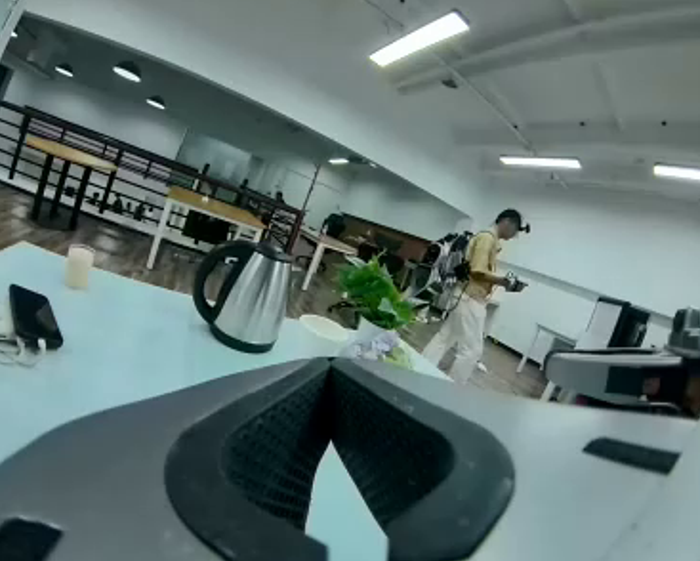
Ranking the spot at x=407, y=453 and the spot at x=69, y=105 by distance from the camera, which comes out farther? the spot at x=69, y=105
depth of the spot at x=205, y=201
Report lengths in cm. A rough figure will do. 268 centimeters
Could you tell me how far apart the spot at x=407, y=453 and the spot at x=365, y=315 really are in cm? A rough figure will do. 72 centimeters
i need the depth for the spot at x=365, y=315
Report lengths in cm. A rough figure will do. 80 centimeters
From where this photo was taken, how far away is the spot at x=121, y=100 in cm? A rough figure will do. 293 centimeters
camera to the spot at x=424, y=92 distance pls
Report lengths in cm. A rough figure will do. 393 centimeters
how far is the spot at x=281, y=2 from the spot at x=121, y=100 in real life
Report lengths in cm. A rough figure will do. 276 centimeters
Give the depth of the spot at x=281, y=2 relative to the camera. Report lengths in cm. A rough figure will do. 255 centimeters
